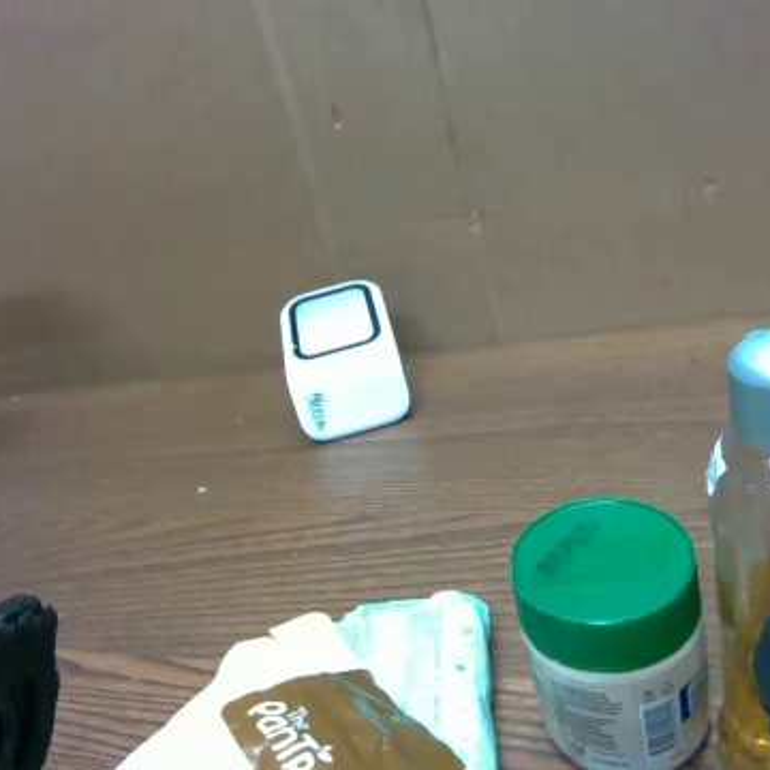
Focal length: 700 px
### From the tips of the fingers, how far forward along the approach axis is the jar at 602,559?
4.9 in

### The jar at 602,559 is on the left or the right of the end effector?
right

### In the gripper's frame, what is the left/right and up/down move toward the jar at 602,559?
2.4 in right, then 3.5 in down

